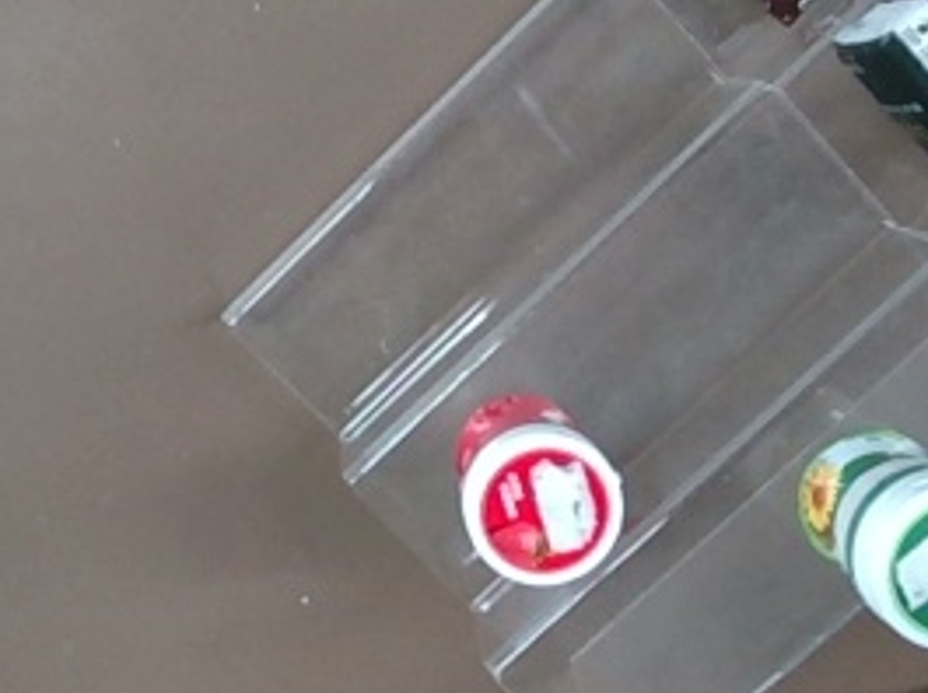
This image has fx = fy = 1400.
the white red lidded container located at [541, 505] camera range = 16.7 in
